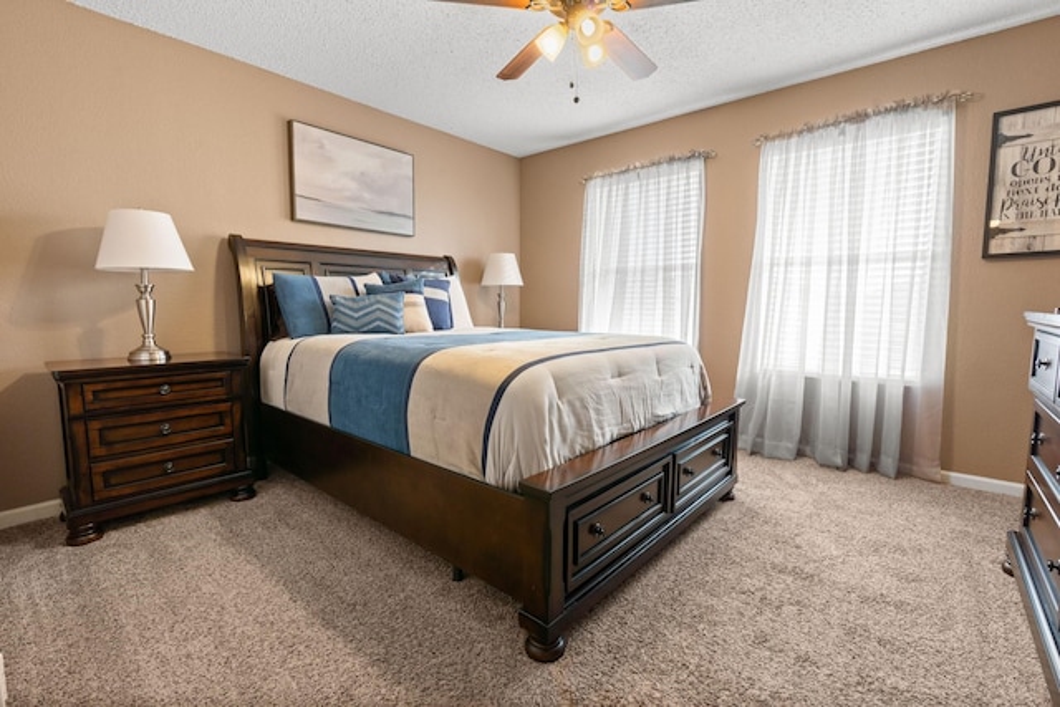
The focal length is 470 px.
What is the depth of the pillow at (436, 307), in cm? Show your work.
Opposite edges: (436, 278), (440, 330)
Physical size ≈ 37.5 cm
Size in the image = √((440 − 436)² + (330 − 278)²) = 52 px
Depth = focal length × physical size ÷ size in the image = 470 × 37.5 ÷ 52 = 338.9 cm
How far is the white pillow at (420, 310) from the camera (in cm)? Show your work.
Opposite edges: (418, 293), (418, 333)
Physical size ≈ 25.5 cm
Size in the image = 333 − 293 = 40 px
Depth = focal length × physical size ÷ size in the image = 470 × 25.5 ÷ 40 = 299.6 cm
